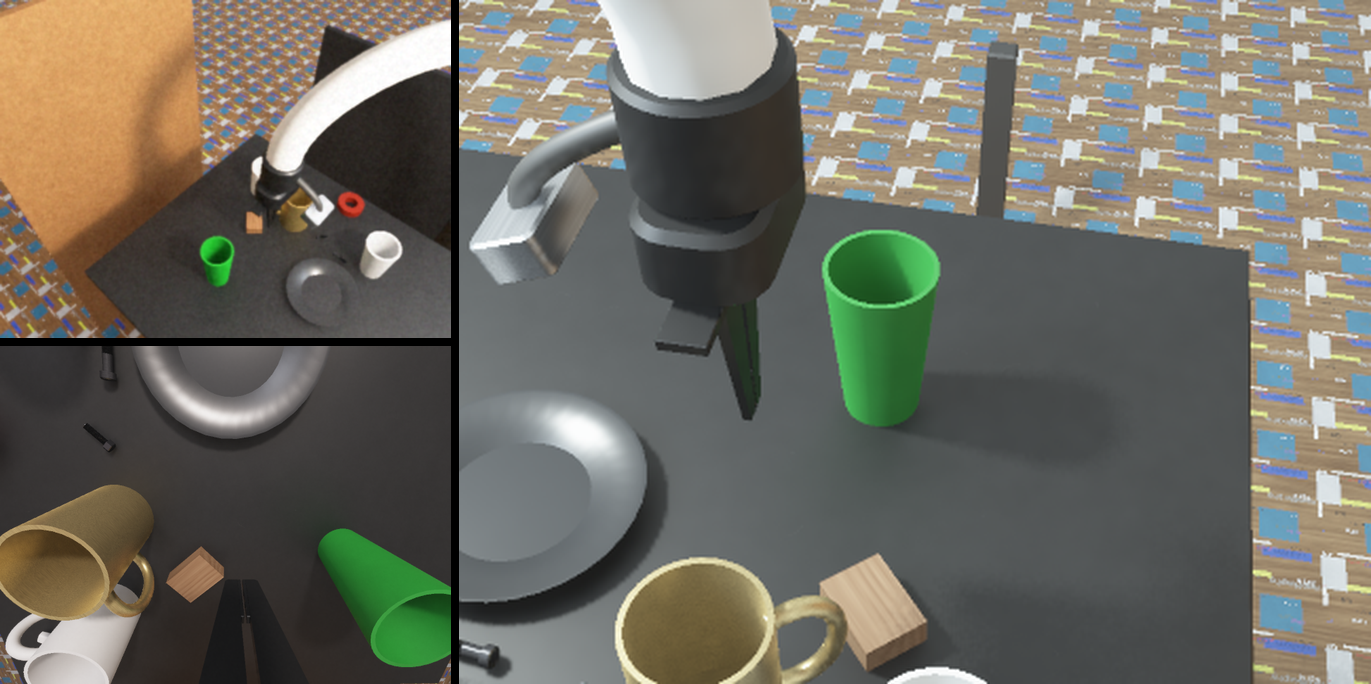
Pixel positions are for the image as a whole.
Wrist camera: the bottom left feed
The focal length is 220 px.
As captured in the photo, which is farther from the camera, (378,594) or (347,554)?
(347,554)

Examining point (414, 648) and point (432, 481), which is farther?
point (432, 481)

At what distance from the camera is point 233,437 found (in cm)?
19.3

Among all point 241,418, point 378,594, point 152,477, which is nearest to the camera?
point 378,594

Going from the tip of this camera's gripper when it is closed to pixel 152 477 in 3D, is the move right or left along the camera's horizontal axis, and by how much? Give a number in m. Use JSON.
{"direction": "left", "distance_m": 0.080}

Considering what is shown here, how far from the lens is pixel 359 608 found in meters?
0.162

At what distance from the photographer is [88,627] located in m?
0.204

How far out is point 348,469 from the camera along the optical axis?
0.722 ft

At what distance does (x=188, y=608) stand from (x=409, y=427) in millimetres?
301

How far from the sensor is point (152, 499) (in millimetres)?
227

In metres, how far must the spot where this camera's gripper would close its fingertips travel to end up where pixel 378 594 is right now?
0.098

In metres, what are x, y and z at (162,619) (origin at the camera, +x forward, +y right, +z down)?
(0.283, -0.080, 0.132)

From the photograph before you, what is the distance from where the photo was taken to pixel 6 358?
0.601 feet

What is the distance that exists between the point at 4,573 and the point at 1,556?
0.043 feet

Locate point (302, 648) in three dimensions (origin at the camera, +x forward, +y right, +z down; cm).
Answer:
(30.5, 10.5, 18.2)

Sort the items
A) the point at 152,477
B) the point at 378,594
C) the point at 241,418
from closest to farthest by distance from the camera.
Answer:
the point at 378,594, the point at 241,418, the point at 152,477

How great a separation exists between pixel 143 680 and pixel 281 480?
0.338 metres

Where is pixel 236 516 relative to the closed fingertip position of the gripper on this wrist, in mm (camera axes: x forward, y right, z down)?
(108, 3, -36)

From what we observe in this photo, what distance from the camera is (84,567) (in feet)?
0.651

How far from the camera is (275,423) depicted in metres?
0.190

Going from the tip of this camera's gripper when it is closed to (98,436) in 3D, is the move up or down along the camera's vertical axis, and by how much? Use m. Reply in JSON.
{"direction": "up", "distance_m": 0.108}

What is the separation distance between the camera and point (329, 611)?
0.929 feet

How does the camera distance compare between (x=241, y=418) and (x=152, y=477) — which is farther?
(x=152, y=477)

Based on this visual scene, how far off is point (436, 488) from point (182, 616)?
0.314m

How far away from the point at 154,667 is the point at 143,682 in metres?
0.037

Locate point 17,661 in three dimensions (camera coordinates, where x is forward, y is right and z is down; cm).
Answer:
(30.4, -28.1, 19.9)

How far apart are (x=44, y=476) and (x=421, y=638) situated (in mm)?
350
